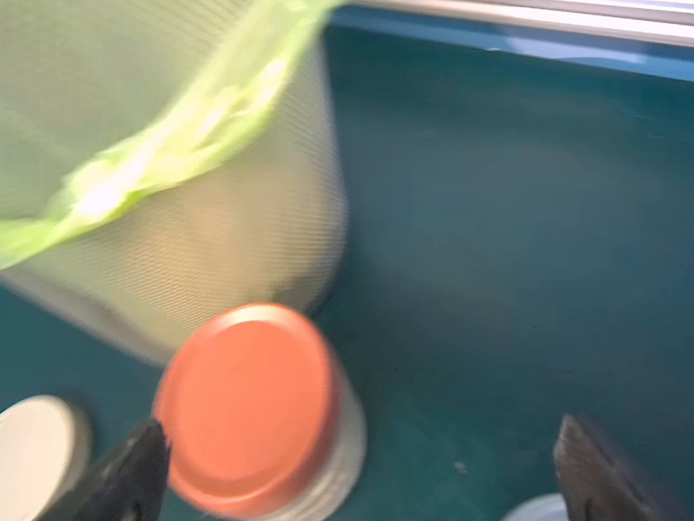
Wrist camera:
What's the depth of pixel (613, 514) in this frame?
approximately 83 mm
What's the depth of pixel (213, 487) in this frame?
approximately 192 mm
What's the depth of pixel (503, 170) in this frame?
approximately 385 mm
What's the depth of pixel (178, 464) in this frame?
approximately 198 mm
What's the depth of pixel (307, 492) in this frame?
approximately 208 mm
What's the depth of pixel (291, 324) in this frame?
approximately 221 mm
